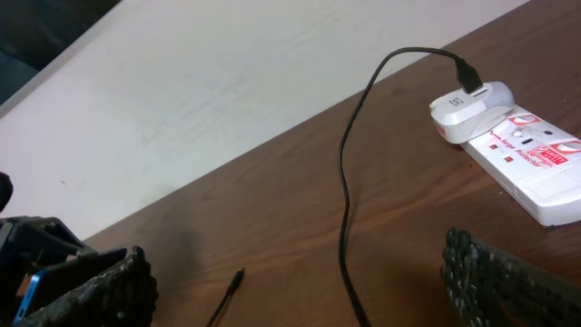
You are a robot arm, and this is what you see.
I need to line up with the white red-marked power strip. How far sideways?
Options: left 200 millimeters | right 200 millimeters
right 200 millimeters
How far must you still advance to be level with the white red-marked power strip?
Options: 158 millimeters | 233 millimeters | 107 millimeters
158 millimeters
